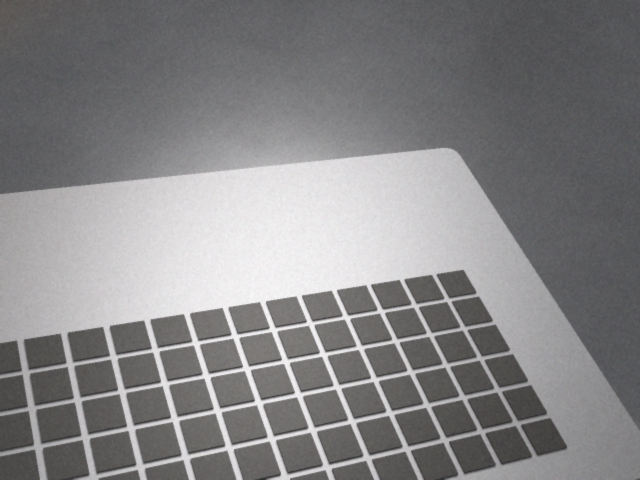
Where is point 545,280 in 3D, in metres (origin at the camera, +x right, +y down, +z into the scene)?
(0.126, 0.023, 0.515)

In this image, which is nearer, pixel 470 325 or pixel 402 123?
pixel 470 325

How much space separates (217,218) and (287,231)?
0.038 metres

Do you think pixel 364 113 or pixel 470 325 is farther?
pixel 364 113

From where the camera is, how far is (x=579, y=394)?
446 millimetres

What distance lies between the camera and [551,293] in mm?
509

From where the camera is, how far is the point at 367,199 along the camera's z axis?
518 millimetres

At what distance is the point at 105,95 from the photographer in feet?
1.841

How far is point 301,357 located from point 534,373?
115 mm

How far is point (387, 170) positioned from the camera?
53.9 centimetres

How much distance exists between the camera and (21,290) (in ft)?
1.417

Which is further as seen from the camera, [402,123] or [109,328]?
[402,123]

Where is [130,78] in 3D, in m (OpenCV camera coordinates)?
(-0.119, -0.101, 0.577)

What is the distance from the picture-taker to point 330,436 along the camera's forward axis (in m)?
0.404

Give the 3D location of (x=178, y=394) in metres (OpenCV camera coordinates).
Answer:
(-0.062, 0.068, 0.406)

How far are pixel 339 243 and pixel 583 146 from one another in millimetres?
213

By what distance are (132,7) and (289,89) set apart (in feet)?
0.426

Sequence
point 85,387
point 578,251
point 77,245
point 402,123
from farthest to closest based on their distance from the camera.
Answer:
point 402,123 > point 578,251 > point 77,245 > point 85,387

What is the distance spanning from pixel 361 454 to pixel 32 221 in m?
0.202

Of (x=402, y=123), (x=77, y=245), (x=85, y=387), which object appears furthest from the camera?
(x=402, y=123)

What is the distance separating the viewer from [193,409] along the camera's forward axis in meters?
0.402

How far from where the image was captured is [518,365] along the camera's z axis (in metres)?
0.451

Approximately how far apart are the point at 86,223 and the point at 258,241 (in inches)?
3.46
